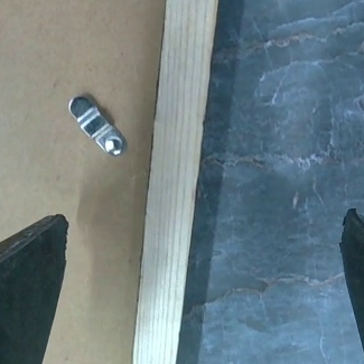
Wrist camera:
Looking through the camera, the point at (265, 114) is about 16.4cm away.
The camera sees the point at (181, 297) at a depth of 16.4cm.
In this image, the depth of the point at (209, 100) is roughly 16.4cm.
The point at (106, 112) sits 16.3cm from the camera.
The depth of the clip @ (98, 125) is 16.1cm.
The distance between the lens and the point at (75, 361) is 18.4cm.
